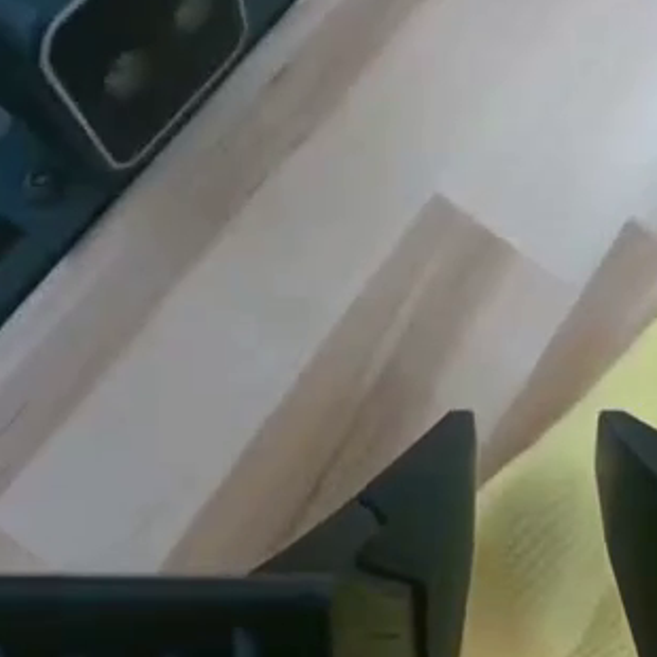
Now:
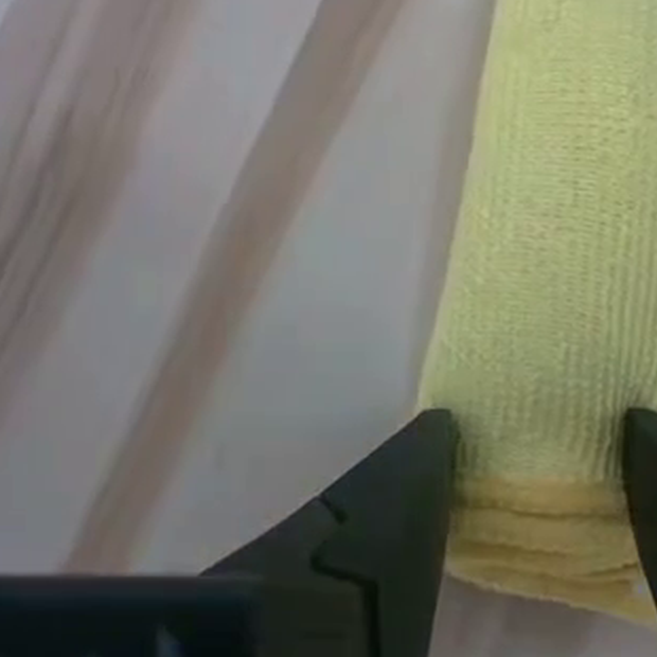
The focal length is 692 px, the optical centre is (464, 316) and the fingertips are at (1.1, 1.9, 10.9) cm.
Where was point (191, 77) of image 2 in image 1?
[475, 355]
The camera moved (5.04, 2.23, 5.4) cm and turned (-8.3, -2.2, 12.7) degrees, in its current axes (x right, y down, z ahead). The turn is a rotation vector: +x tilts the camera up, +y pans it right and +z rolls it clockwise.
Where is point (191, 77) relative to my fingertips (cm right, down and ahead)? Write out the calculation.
In image 1: (475, 355)
Lens distortion: small
With the camera's turn undone = (475, 355) rotated by (8.3, 2.2, -12.7) degrees = (499, 249)
Parallax in x = 499 − 191 = 308 px
Pixels from centre = 499 − 464 = 35 px
Depth = (focal length × move right − pixels from centre × move ahead) ÷ parallax = (692 × 5.04 − 35 × 5.4) ÷ 308 = (3487.68 − 189) ÷ 308 = 3298.68 ÷ 308 = 10.7 cm
Right of the camera = (x − centre x) × depth ÷ focal length = (191 − 464) × 10.7 ÷ 692 = -4.2 cm
Down from the camera = (y − centre y) × depth ÷ focal length = (77 − 316) × 10.7 ÷ 692 = -3.7 cm
From the fingertips = (right, down, depth) − fingertips = (-4.2, -3.7, 10.7) − (1.1, 1.9, 10.9) = (-5.3, -5.6, -0.2) cm
Between the fingers? no
